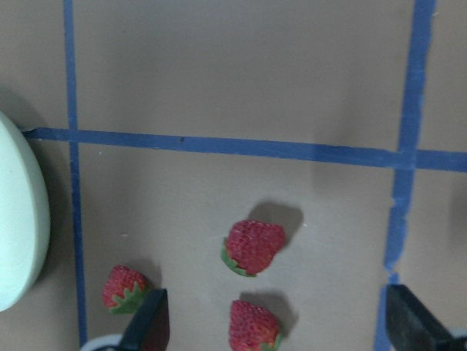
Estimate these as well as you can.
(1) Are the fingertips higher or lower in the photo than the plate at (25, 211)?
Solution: Lower.
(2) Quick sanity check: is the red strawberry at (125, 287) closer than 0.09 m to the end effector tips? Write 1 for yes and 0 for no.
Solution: 0
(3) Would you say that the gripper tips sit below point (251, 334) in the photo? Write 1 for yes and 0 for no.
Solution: 0.
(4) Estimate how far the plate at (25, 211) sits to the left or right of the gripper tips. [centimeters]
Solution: Left 20.4 cm.
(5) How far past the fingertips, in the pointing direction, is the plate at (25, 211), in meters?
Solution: Approx. 0.143 m.
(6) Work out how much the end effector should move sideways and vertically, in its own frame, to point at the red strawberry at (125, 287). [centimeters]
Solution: Left 9.8 cm, then down 3.6 cm.
